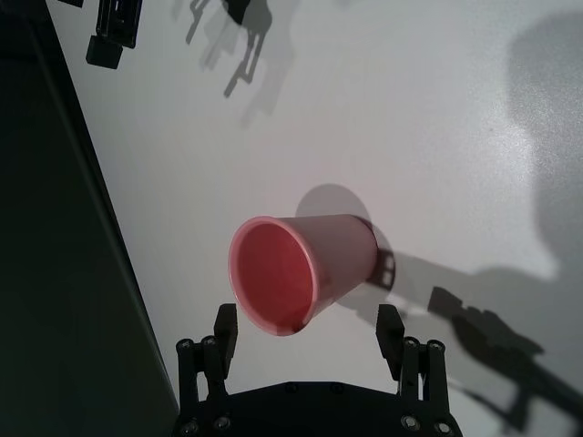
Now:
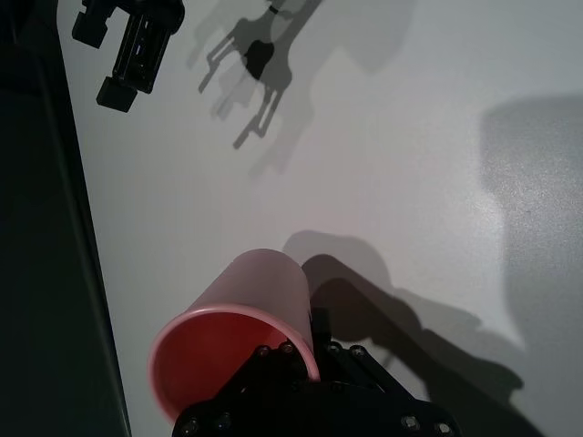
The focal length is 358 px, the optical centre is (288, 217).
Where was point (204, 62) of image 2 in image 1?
[188, 11]
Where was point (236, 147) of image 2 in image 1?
[226, 95]
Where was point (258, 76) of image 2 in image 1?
[240, 21]
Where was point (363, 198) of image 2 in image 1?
[345, 133]
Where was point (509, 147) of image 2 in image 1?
[475, 70]
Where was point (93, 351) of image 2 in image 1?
[123, 304]
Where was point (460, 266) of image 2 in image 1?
[433, 188]
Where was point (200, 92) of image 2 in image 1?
[188, 42]
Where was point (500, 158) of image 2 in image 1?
[467, 82]
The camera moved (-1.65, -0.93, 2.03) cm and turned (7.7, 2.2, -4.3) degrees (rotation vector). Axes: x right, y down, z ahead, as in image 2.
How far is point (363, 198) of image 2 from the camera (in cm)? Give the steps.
In image 1: (345, 133)
Lens distortion: small
With the camera's turn undone = (345, 133) rotated by (-7.7, -2.2, 4.3) degrees = (334, 187)
Parallax in x = 334 - 363 = -29 px
Pixels from centre = 334 - 288 = 46 px
Depth = (focal length × move right - pixels from centre × move ahead) / parallax = (358 × (-1.65) - 46 × 2.03) / (-29) = (-590.7 - 93.38) / (-29) = -684.08 / (-29) = 23.6 cm
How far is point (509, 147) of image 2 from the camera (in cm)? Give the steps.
In image 1: (475, 70)
Lens distortion: small
With the camera's turn undone = (475, 70) rotated by (-7.7, -2.2, 4.3) degrees = (459, 139)
Parallax in x = 459 - 509 = -50 px
Pixels from centre = 459 - 288 = 171 px
Depth = (focal length × move right - pixels from centre × move ahead) / parallax = (358 × (-1.65) - 171 × 2.03) / (-50) = (-590.7 - 347.13) / (-50) = -937.83 / (-50) = 18.8 cm
